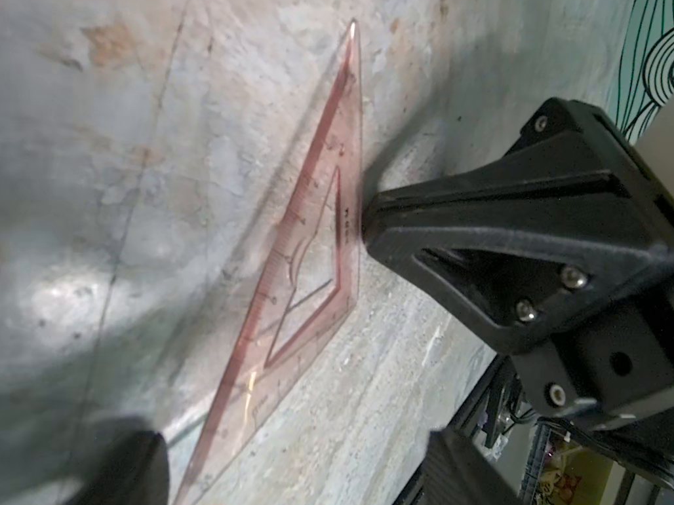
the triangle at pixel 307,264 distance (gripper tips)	4.7 centimeters
